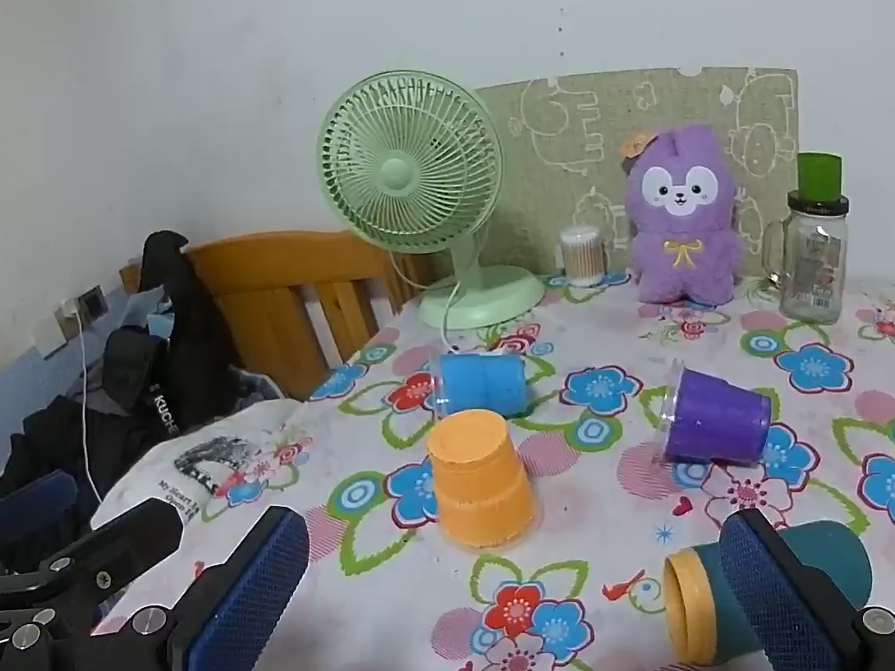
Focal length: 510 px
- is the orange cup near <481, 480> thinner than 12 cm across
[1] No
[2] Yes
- 2
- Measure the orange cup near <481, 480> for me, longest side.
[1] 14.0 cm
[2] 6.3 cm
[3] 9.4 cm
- 3
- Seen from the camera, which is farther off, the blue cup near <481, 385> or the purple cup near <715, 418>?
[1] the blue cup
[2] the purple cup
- 1
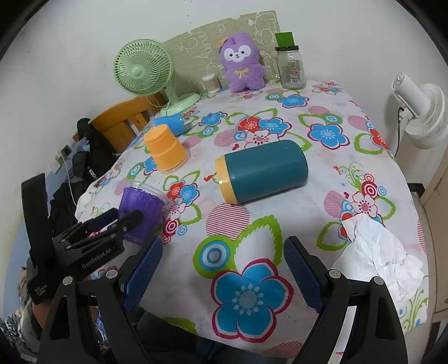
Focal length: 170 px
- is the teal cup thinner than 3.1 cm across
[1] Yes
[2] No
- 2
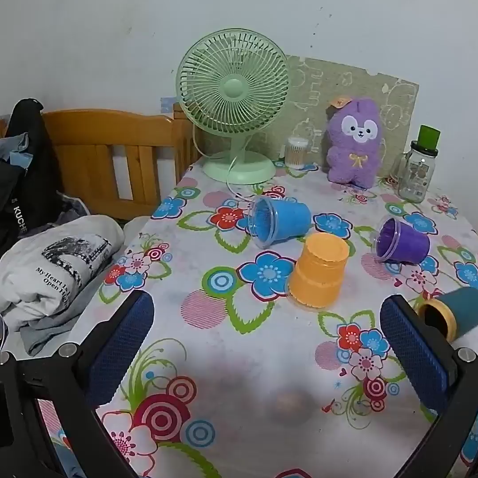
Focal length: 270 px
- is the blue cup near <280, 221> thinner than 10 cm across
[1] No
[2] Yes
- 2
